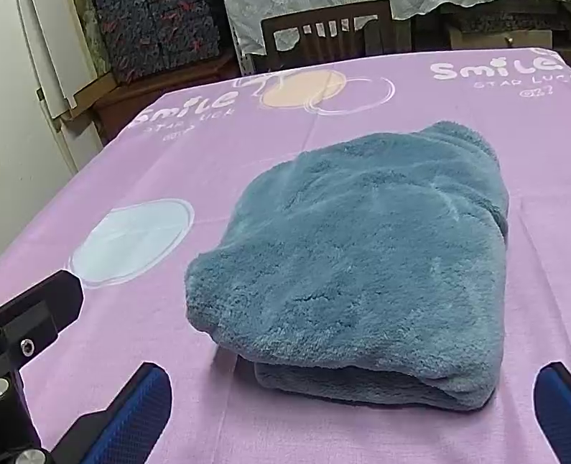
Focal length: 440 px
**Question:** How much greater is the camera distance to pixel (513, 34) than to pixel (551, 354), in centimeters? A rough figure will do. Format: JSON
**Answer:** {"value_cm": 95}

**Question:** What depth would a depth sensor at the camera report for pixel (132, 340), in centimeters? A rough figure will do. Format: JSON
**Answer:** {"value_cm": 36}

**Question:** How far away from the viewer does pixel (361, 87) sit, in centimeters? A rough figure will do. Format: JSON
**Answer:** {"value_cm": 73}

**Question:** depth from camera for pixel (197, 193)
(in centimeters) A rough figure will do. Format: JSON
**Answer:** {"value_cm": 55}

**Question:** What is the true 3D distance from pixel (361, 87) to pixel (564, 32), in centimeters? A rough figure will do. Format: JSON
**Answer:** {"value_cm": 98}

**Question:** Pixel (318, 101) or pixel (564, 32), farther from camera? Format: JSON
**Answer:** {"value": "pixel (564, 32)"}

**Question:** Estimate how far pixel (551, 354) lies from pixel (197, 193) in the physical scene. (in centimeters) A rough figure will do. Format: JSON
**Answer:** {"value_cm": 44}

